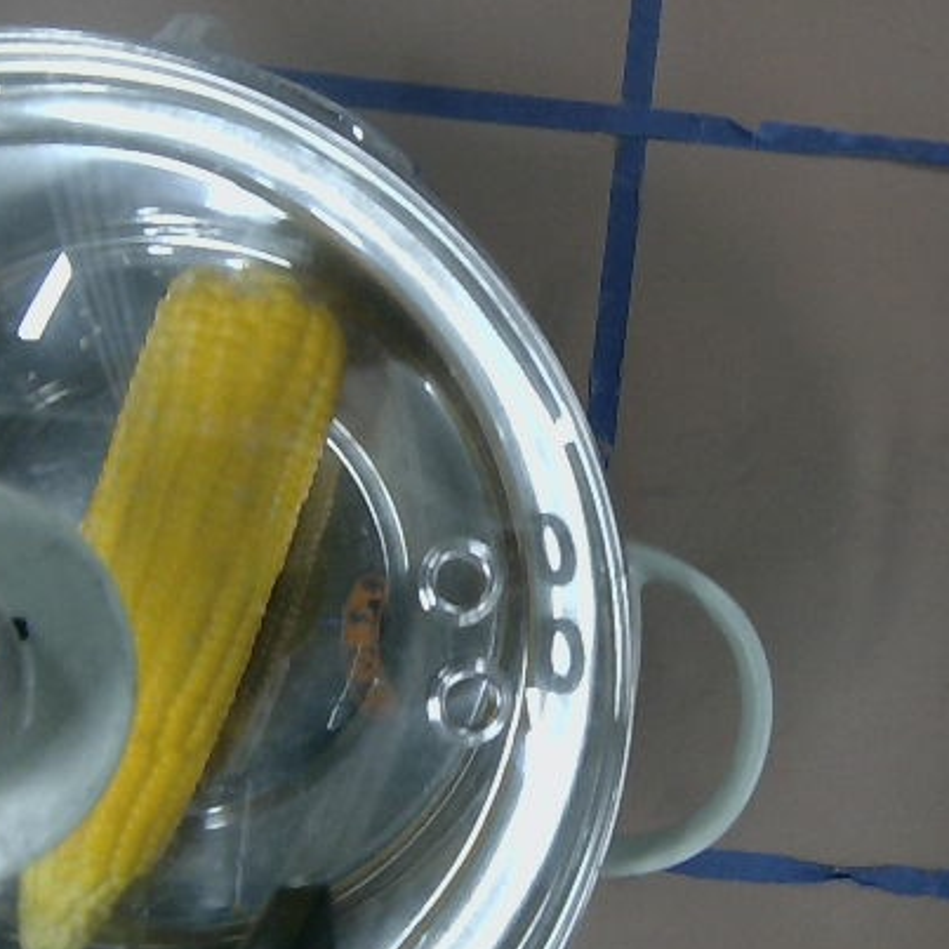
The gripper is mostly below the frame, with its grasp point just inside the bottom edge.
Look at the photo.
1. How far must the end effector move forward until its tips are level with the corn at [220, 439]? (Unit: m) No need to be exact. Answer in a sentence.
For the fingertips to be even with the corn at [220, 439], the arm must advance 0.10 meters.
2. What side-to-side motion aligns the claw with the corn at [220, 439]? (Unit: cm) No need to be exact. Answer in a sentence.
Lining my fingers up with the corn at [220, 439] takes a sideways move of 10 centimeters left.
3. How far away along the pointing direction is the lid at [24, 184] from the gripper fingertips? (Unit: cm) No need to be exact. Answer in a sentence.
Along the gripper's pointing direction, the lid at [24, 184] lies ahead of the fingertips by 10 centimeters.
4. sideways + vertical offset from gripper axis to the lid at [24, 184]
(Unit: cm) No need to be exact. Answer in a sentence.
The sideways and vertical offset from the gripper's axis to the lid at [24, 184] is 14 centimeters left and 12 centimeters up.
